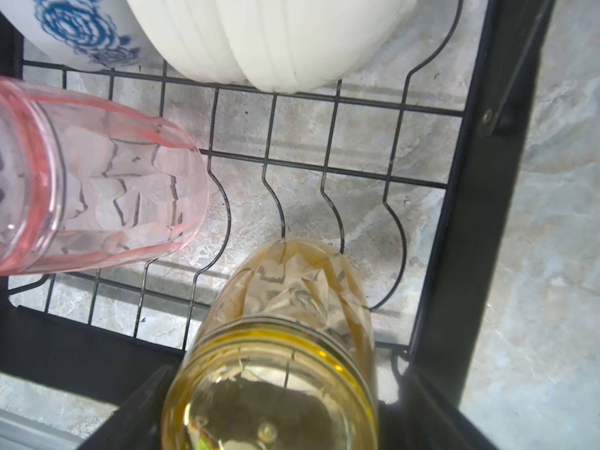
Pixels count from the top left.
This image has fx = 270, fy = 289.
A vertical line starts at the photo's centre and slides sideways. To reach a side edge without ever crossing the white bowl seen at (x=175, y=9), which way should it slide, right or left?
Right
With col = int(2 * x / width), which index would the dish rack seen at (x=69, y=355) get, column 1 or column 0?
Column 0
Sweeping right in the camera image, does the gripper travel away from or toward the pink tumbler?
Away from
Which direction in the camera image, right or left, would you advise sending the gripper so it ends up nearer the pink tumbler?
Left
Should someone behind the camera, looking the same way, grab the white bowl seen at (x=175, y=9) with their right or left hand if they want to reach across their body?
Right
